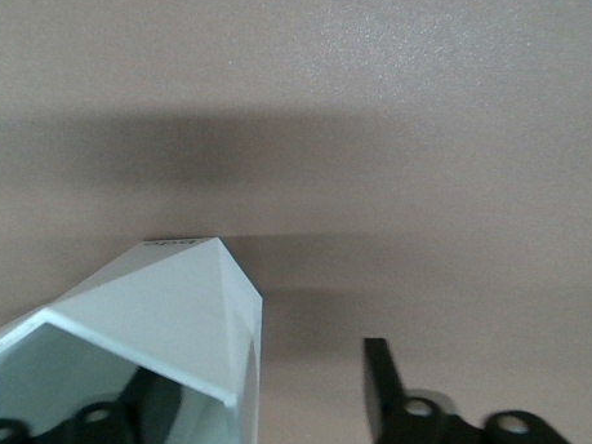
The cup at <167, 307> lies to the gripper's left.
